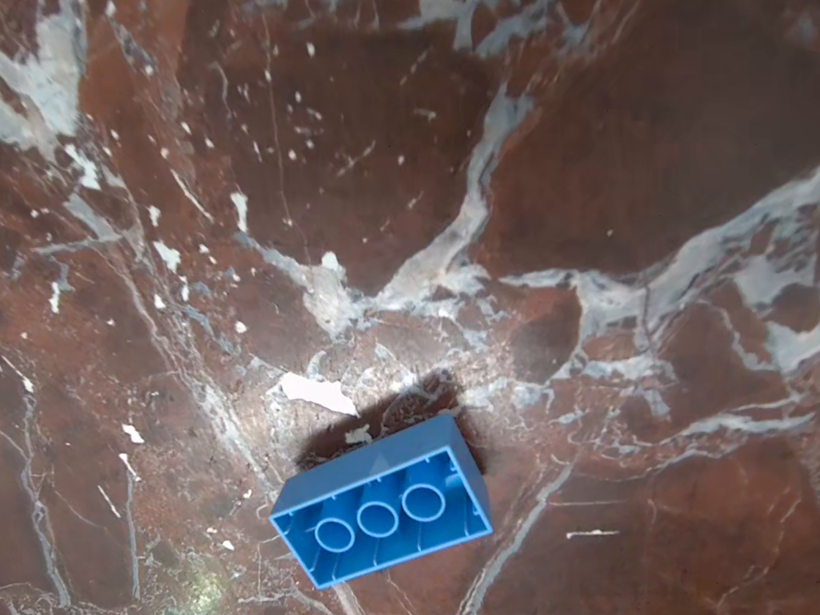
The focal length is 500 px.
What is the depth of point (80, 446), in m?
0.190
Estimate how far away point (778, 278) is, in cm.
13.2
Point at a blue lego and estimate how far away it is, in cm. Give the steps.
Pixel: (394, 502)
Edges: (357, 450), (401, 561)
Apparent size = √((401 - 357)² + (561 - 450)²) = 119 px
Actual size ≈ 3.7 cm
Depth = focal length × actual size / apparent size = 500 × 3.7 / 119 = 15.5 cm
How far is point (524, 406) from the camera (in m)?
0.158
